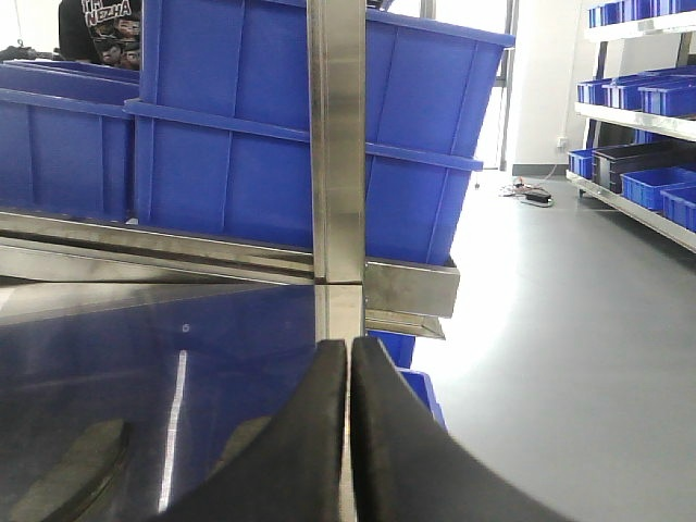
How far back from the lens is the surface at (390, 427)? I'd say 8.1 cm.
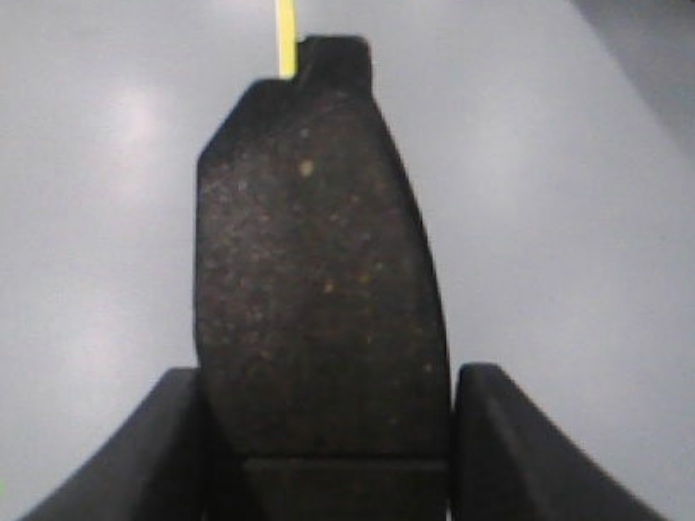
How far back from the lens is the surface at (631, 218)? I'd say 191.9 cm.
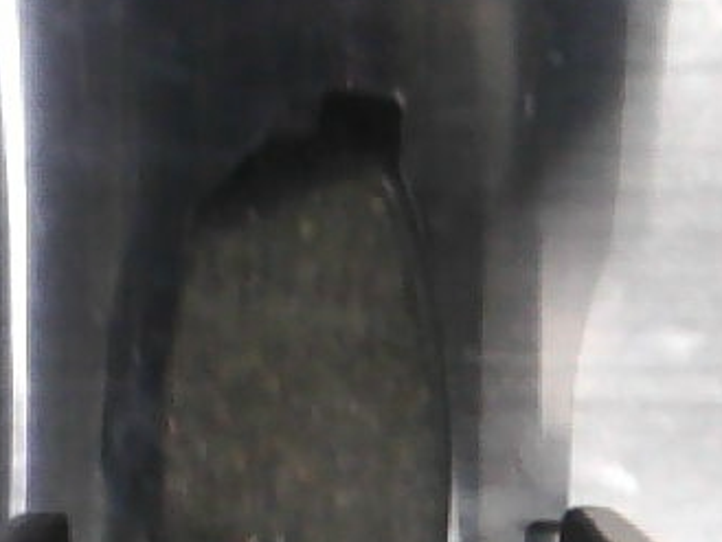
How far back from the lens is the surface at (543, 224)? I'd say 13.3 cm.
